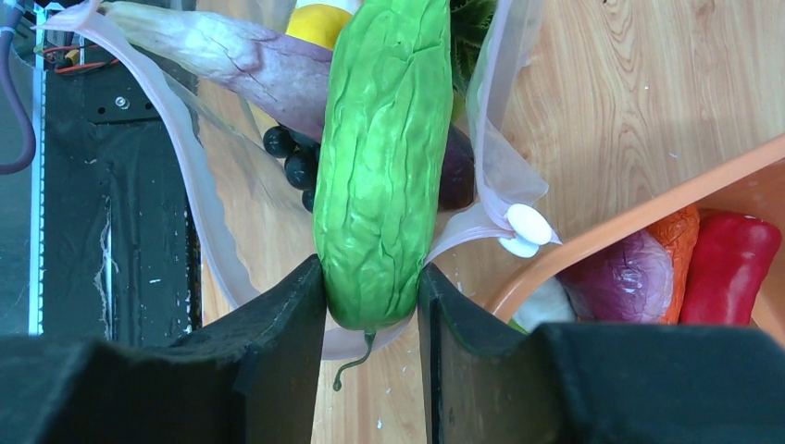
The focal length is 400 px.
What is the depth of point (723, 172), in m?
0.165
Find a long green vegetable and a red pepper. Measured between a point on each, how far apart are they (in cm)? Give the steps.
Long green vegetable: pixel (391, 71), depth ≈ 11.4 cm
Red pepper: pixel (740, 240), depth ≈ 26.1 cm
Offset in the image plane ≈ 24.0 cm
Depth offset = 26.1 - 11.4 = 14.7 cm
Straight-line distance = √(offset in the image plane² + depth offset²) = √(24.0² + 14.7²) = 28.1 cm
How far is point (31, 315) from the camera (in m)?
0.317
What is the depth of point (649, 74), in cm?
34.9
